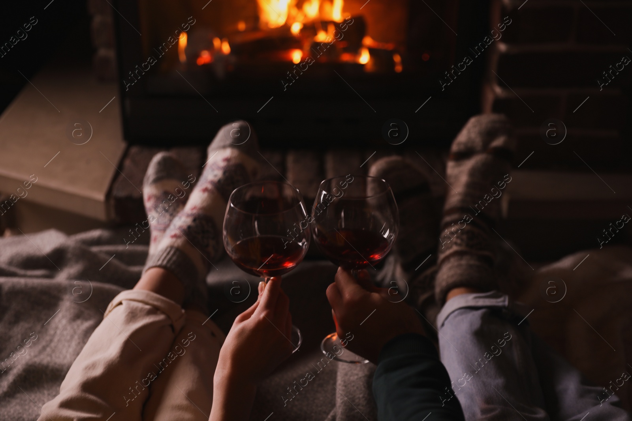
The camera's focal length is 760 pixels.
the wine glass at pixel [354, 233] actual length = 20 cm
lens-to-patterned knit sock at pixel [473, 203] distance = 121 cm
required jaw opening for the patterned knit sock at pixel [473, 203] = 9 cm
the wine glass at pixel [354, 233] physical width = 9 cm
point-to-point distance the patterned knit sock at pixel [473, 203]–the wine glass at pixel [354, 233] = 43 cm
